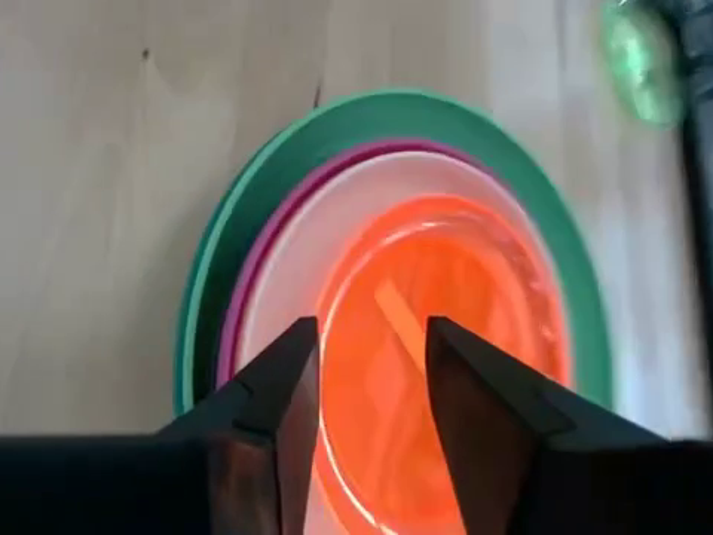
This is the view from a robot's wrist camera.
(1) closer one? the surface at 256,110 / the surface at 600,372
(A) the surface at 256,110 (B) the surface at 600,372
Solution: A
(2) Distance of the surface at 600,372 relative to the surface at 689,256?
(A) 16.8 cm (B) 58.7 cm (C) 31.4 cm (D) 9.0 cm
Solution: C
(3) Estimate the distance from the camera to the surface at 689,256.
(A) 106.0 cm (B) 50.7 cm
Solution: B
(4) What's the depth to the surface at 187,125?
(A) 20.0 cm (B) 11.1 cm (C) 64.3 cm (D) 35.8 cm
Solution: A
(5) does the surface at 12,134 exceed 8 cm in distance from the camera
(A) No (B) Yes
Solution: B
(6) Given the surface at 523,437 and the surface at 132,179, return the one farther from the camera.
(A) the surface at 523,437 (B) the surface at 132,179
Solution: B
